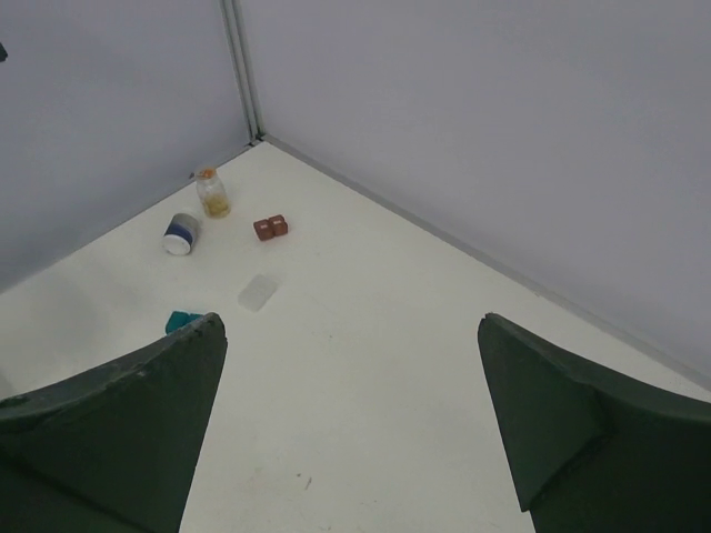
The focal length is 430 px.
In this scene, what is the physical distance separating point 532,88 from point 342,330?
0.440 m

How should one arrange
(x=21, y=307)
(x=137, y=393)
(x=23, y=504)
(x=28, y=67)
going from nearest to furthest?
(x=23, y=504), (x=137, y=393), (x=28, y=67), (x=21, y=307)

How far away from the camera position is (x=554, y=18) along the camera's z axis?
1.657 ft

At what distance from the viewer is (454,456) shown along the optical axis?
0.563m

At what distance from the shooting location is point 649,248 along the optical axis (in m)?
0.589

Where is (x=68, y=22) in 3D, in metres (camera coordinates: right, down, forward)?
(-0.460, -0.393, 0.682)

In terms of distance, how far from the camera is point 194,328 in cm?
12.4

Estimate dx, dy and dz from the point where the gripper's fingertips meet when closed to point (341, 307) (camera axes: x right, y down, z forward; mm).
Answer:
(-25, 44, 570)

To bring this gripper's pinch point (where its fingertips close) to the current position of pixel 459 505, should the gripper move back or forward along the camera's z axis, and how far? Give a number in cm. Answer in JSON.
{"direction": "forward", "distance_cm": 37.7}

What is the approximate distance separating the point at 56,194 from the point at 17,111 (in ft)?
0.527

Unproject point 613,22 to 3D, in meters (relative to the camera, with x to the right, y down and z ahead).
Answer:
(0.282, -0.272, 0.471)

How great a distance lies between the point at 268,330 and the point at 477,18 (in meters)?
0.537

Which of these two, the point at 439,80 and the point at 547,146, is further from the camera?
the point at 439,80

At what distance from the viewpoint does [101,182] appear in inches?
33.75

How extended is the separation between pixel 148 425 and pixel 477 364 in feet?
2.000

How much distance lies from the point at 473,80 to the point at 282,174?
0.469 meters

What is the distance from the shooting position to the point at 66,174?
798 millimetres

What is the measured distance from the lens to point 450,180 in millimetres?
758

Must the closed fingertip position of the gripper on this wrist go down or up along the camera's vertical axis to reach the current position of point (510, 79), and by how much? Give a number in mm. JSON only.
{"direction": "up", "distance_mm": 276}

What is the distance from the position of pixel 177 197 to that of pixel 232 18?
0.382 metres

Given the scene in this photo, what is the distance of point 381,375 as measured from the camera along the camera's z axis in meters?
0.638

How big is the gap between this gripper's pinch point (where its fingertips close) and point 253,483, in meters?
0.484

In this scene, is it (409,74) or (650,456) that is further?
(409,74)

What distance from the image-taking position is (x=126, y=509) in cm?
8.5

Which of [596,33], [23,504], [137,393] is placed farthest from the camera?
[596,33]

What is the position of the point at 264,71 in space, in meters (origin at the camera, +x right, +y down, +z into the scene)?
(-0.200, -0.428, 0.929)

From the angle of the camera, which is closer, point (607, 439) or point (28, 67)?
point (607, 439)
